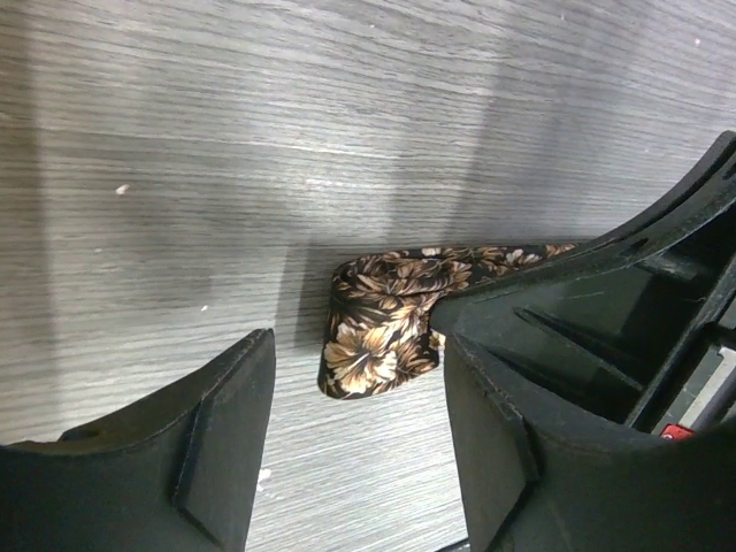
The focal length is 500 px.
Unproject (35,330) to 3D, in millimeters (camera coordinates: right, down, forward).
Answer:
(-93, 15, 138)

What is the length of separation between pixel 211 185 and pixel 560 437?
118 millimetres

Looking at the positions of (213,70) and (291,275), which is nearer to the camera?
(213,70)

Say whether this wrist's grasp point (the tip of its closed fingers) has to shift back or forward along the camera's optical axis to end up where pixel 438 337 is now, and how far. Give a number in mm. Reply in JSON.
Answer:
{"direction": "forward", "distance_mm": 47}

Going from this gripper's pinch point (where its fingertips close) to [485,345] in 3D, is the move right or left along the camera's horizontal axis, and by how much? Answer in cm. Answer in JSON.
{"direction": "right", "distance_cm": 4.8}

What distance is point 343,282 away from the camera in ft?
0.563

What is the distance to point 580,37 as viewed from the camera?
197 millimetres

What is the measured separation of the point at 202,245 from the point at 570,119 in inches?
6.33

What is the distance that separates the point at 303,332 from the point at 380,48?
101mm

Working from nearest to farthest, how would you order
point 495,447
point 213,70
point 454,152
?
point 495,447 < point 213,70 < point 454,152

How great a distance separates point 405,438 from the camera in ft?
0.794

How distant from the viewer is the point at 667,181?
0.269 metres

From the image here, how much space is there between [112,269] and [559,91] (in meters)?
0.179

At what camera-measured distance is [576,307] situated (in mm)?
167

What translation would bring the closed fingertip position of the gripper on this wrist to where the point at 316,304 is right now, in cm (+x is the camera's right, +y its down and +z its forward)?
(-1.6, -0.8, 3.4)

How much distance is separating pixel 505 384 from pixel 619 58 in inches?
7.13

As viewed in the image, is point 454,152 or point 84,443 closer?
point 84,443

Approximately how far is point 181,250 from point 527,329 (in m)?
0.120

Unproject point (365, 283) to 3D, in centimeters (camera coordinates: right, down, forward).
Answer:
(-0.1, 0.3, 17.2)

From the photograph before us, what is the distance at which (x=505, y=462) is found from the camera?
82 mm

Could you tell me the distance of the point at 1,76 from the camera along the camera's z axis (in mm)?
113

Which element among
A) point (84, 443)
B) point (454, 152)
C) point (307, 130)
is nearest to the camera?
point (84, 443)

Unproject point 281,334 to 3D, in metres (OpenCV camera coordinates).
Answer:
(-0.032, 0.021, 0.180)

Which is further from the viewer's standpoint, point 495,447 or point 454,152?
point 454,152

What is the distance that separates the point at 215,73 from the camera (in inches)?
5.34

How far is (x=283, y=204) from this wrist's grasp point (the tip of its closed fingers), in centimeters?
5.0

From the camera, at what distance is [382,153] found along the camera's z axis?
6.77 inches
